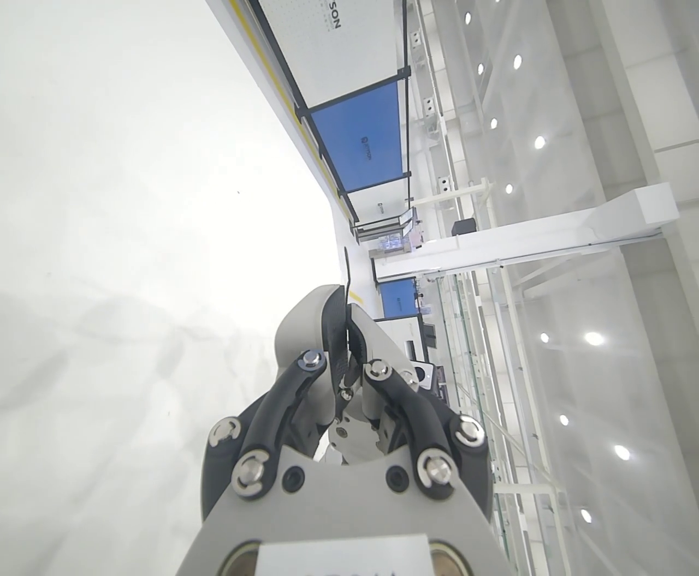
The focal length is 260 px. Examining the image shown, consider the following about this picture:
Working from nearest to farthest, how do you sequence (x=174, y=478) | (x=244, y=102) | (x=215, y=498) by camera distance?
1. (x=215, y=498)
2. (x=174, y=478)
3. (x=244, y=102)

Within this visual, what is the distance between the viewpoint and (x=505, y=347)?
4.204 m

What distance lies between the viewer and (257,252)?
337 millimetres

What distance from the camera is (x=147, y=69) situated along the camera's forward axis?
0.198 meters

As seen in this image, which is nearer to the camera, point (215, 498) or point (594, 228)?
point (215, 498)

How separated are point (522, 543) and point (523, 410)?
6.874 feet

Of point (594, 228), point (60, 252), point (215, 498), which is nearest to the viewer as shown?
point (215, 498)

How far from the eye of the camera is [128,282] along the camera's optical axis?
16.7 cm

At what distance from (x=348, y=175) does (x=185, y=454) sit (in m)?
3.222

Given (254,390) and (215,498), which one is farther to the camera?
(254,390)

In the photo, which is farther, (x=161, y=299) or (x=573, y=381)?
(x=573, y=381)

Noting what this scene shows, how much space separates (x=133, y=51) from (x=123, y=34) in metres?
0.012

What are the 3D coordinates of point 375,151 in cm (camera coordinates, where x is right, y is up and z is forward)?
(37.6, 158.9, 267.4)

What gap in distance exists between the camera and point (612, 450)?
2.534 m

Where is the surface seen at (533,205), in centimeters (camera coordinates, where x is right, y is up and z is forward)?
(254.2, 126.5, 327.1)

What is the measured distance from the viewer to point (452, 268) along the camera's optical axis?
3.142 m

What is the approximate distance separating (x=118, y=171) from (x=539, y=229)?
3.181m

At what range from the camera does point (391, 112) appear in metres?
2.238

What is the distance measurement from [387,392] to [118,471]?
172 millimetres

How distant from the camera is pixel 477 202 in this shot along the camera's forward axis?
13.344ft

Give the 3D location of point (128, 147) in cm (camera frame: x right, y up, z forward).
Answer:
(-15.4, 11.2, 17.6)

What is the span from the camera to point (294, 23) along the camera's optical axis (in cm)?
158.3

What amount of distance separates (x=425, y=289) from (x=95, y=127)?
473.6cm
